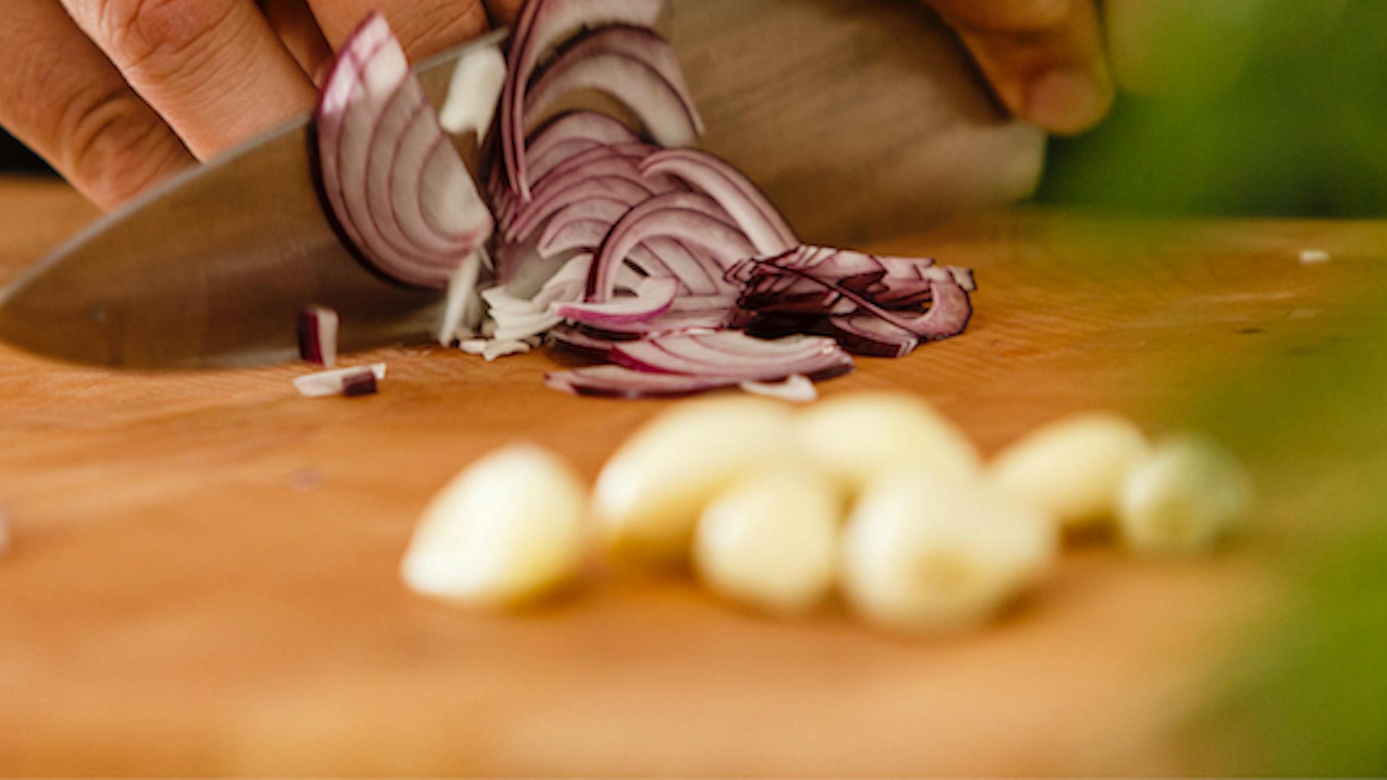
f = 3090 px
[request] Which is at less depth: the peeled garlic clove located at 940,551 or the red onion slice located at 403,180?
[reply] The peeled garlic clove.
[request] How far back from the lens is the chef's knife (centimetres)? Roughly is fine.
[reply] 60 cm.
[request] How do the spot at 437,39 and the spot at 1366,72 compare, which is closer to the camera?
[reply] The spot at 1366,72.
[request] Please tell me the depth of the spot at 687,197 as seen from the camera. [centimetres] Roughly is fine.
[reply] 57 cm.
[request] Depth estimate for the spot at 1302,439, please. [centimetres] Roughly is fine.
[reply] 41 cm.
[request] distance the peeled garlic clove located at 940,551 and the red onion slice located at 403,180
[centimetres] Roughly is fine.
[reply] 17 cm.
